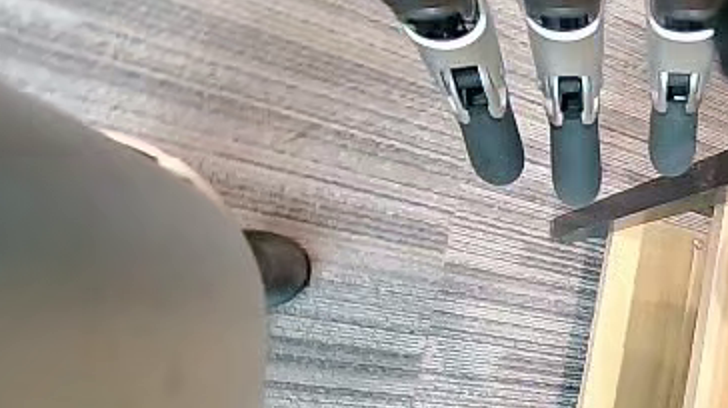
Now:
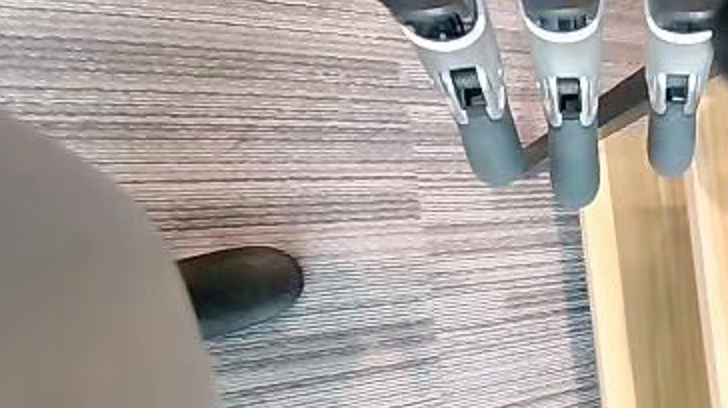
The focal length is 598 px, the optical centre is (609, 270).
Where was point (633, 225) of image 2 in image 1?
[649, 317]
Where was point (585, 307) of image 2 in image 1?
[577, 387]
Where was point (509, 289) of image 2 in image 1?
[508, 347]
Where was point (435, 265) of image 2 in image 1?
[442, 302]
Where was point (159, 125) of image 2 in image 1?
[230, 100]
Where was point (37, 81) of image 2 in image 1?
[136, 32]
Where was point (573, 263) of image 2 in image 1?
[579, 339]
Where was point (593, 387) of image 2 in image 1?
out of view
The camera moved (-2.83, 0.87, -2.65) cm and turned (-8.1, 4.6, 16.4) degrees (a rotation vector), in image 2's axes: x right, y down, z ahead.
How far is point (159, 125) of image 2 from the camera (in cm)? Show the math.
Match in image 1: (230, 100)
Lens distortion: small
With the camera's turn undone = (230, 100) rotated by (8.1, -4.6, -16.4) degrees = (93, 128)
Parallax in x = 93 − 159 = -66 px
Pixels from centre = 93 − 609 = -516 px
Depth = (focal length × move right − pixels from centre × move ahead) ÷ parallax = (598 × (-2.83) − (-516) × (-2.65)) ÷ (-66) = (-1692.34 − 1367.4) ÷ (-66) = -3059.74 ÷ (-66) = 46.4 cm
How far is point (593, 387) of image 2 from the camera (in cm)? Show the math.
Match in image 1: out of view, so can't triangulate
Depth ≈ 65.0 cm
